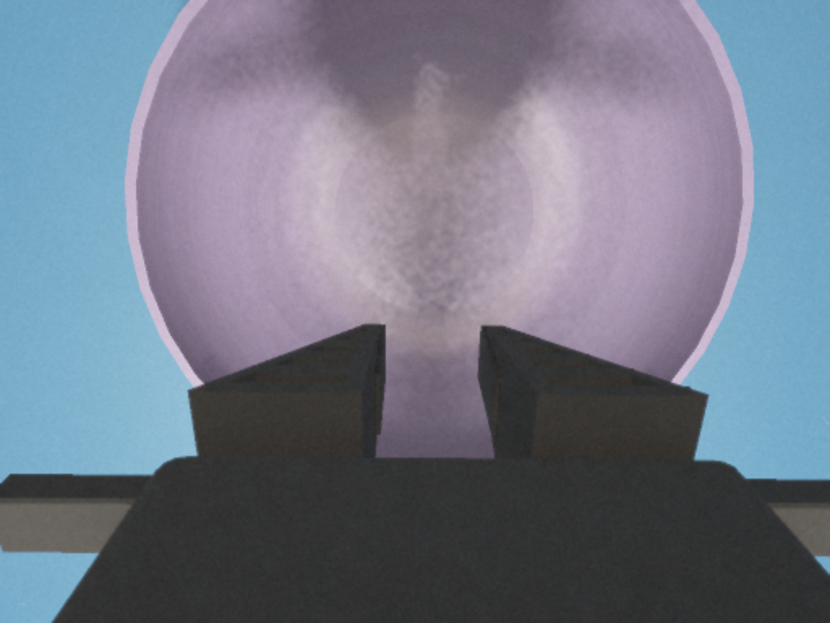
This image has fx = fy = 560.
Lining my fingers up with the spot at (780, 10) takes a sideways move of 11.4 cm to the right.
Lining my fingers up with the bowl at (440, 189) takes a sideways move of 0.5 cm to the right.
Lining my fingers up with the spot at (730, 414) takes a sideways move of 12.8 cm to the right.
